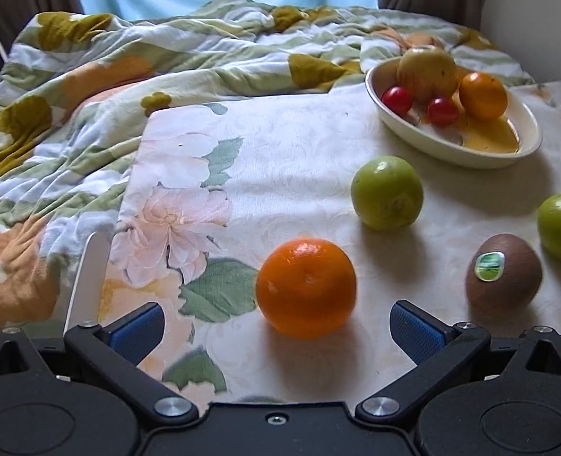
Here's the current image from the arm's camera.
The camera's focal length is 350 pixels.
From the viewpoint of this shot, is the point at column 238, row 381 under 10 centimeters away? no
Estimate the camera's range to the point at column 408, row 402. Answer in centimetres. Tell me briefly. 6.2 centimeters from the camera.
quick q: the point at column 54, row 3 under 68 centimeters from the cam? no
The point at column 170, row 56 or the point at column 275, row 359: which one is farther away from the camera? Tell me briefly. The more distant is the point at column 170, row 56.
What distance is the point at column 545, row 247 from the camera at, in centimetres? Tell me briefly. The camera is 22.3 centimeters from the point at column 545, row 247.
